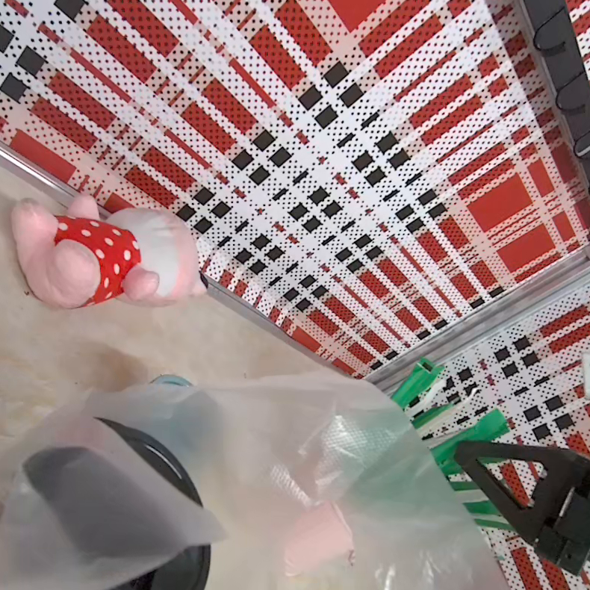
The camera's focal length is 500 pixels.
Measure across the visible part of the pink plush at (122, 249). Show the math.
Actual size ≈ 16.2 cm
Endpoints: (18, 252), (195, 248)
Size in the image = √((195 - 18)² + (252 - 248)²) = 177 px
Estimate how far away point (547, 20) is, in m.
0.462
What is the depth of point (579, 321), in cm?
78.0
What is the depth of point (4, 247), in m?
0.434
